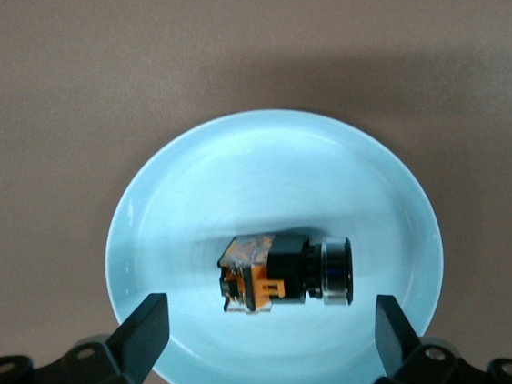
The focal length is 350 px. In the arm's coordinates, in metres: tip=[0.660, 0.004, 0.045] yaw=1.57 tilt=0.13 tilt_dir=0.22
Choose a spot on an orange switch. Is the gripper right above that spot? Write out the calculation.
Orange switch: pixel (284, 274)
Spot straight below the gripper: (272, 300)
Error right in the image ≈ 0.006 m
Error up in the image ≈ 0.015 m
Image right, in the arm's axes = (cos(yaw), sin(yaw)) = (cos(1.57), sin(1.57)) = (0.001, 1.000)
Image up, in the arm's axes = (-sin(yaw), cos(yaw)) = (-1.000, 0.001)
Move = error right × image right + error up × image up = 0.006 × (0.001, 1.000) + 0.015 × (-1.000, 0.001) = (-0.015, 0.006) m
New position = tip + move = (0.660, 0.004) + (-0.015, 0.006) = (0.645, 0.010) m
Distance to move = √((-0.015)² + 0.006²) = 0.016 m
Lined up (within 0.02 m)? 0.016 < 0.02, so yes
